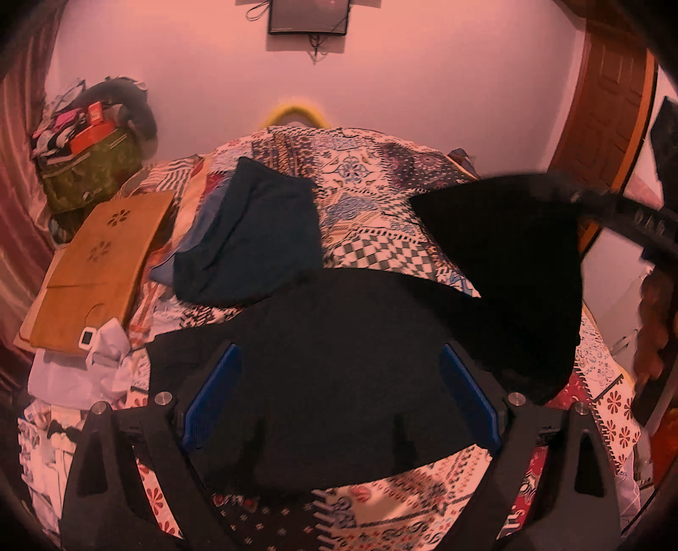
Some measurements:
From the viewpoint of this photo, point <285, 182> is 53 cm away.
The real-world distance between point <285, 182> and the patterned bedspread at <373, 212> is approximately 21 cm.
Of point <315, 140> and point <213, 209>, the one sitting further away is point <315, 140>.
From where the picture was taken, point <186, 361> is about 25 cm away.
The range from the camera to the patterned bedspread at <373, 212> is 45 cm.
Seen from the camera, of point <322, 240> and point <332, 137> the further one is point <332, 137>.
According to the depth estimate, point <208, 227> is 43 cm from the camera.
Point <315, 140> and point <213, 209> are 40 cm apart.
